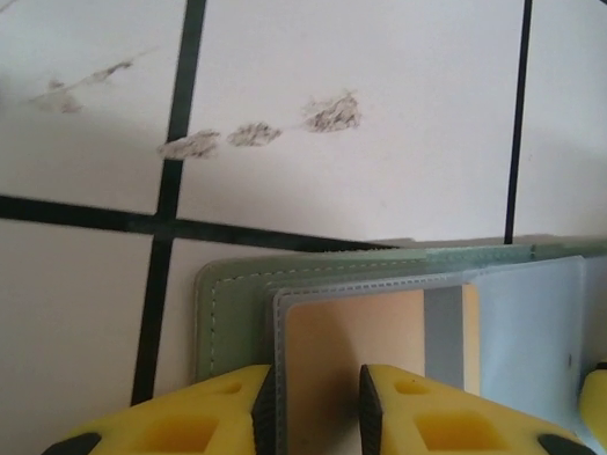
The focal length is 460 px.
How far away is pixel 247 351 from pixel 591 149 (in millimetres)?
139

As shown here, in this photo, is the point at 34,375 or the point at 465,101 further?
the point at 465,101

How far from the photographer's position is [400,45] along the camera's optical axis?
0.113 m

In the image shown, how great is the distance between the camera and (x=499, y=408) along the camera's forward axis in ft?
0.233

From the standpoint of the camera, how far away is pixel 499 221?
0.437ft

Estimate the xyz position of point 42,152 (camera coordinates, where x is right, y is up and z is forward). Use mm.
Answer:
(-44, 13, 76)

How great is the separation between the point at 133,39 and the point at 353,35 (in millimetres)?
50

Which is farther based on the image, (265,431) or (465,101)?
(465,101)

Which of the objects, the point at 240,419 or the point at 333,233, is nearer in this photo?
the point at 240,419

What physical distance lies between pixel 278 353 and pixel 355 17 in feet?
0.257

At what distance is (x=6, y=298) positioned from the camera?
75 mm

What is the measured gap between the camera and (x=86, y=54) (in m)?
0.079

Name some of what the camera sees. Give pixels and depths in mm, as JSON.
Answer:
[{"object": "sage-green card holder", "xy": [231, 308], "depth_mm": 92}, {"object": "tan credit card", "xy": [348, 331], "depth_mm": 101}]

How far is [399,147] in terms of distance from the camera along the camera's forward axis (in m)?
0.114

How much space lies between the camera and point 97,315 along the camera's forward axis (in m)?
0.081

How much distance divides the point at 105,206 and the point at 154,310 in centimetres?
2.1

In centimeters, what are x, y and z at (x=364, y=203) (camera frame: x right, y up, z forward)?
(1.5, 0.6, 10.9)

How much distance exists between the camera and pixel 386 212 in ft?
0.369
